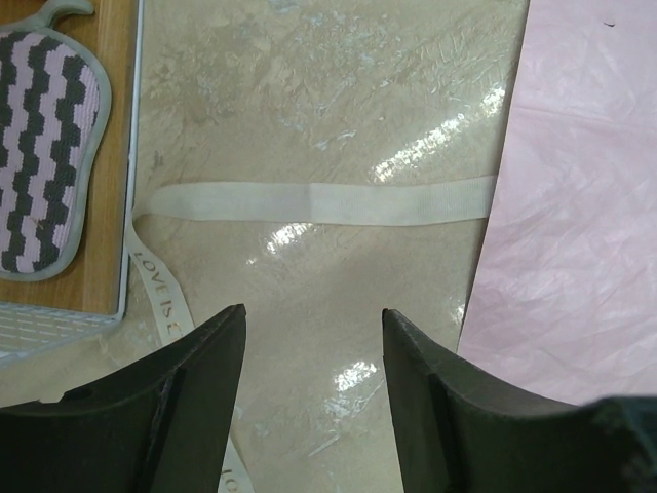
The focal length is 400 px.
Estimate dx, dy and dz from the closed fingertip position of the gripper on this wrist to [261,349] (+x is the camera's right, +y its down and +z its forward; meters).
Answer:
(-0.041, 0.042, 0.118)

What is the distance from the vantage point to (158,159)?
0.264 meters

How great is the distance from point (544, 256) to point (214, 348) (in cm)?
21.1

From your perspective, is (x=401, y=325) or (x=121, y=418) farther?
(x=401, y=325)

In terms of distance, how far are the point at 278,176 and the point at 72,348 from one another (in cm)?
19.0

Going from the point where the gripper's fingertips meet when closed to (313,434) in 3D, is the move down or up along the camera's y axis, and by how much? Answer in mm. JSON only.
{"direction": "down", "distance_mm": 99}

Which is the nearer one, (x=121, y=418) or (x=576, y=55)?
(x=121, y=418)

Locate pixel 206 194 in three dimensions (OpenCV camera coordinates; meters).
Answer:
(-0.084, -0.036, 0.261)

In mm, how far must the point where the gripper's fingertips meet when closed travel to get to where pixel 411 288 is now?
120

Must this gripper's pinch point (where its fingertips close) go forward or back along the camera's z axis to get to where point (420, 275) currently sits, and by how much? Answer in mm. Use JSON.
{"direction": "forward", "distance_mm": 105}

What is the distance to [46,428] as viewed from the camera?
0.147 feet

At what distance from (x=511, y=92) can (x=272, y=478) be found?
29.4cm

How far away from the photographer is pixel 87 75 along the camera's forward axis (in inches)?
9.30

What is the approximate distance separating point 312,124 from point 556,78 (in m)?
0.148

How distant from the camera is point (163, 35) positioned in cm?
25.8

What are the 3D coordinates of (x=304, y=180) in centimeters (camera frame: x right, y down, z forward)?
(-2.0, -4.4, 25.6)

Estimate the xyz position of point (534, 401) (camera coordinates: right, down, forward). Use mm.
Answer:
(34, 26, 67)

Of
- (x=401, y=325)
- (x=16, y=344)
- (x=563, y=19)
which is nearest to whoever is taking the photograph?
(x=401, y=325)

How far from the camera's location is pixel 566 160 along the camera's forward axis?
0.236 meters

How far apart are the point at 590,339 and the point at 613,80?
15.4 cm

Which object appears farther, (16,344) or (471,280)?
(471,280)

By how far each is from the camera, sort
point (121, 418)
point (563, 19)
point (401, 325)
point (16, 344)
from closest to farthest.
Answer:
1. point (121, 418)
2. point (401, 325)
3. point (16, 344)
4. point (563, 19)

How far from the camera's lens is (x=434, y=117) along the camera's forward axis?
0.246 m

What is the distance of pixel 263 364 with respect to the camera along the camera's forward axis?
26.7 cm

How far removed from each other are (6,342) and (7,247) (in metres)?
0.069

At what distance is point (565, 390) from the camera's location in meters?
0.248

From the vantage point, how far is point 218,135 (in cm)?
25.9
